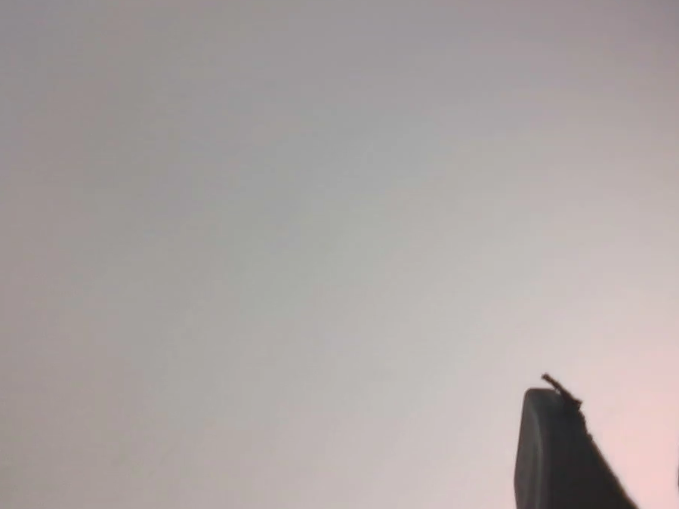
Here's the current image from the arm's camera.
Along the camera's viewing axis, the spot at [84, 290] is 50.5 cm out.
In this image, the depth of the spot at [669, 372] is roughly 57.4 cm.
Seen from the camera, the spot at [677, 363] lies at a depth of 57.3 cm.
